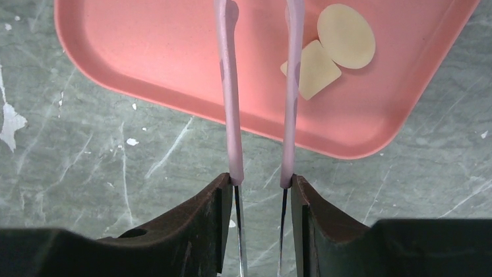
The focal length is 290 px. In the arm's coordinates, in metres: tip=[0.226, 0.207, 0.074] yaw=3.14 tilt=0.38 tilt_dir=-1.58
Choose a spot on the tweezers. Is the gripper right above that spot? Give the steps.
Tweezers: at (226, 8)
Going straight down, the gripper lands at: (265, 133)
Error right in the picture ≈ -0.014 m
Error up in the picture ≈ 0.080 m
Picture right, in the arm's axes = (cos(yaw), sin(yaw)) = (cos(3.14), sin(3.14)) = (-1.000, 0.002)
Picture up, in the arm's axes = (-sin(yaw), cos(yaw)) = (-0.002, -1.000)
Move = error right × picture right + error up × picture up = -0.014 × (-1.000, 0.002) + 0.080 × (-0.002, -1.000) = (0.014, -0.080) m
New position = tip + move = (0.226, 0.207) + (0.014, -0.080) = (0.240, 0.127) m
Distance to move = √(0.014² + (-0.080)²) = 0.081 m
Lined up (within 0.02 m)? 0.081 ≥ 0.02, so no
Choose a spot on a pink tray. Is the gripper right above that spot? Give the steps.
Pink tray: at (137, 31)
Going straight down, the gripper lands at: (265, 133)
Error right in the picture ≈ -0.076 m
Error up in the picture ≈ 0.066 m
Picture right, in the arm's axes = (cos(yaw), sin(yaw)) = (cos(3.14), sin(3.14)) = (-1.000, 0.002)
Picture up, in the arm's axes = (-sin(yaw), cos(yaw)) = (-0.002, -1.000)
Move = error right × picture right + error up × picture up = -0.076 × (-1.000, 0.002) + 0.066 × (-0.002, -1.000) = (0.076, -0.066) m
New position = tip + move = (0.226, 0.207) + (0.076, -0.066) = (0.302, 0.141) m
Distance to move = √(0.076² + (-0.066)²) = 0.101 m
Lined up (within 0.02 m)? 0.101 ≥ 0.02, so no
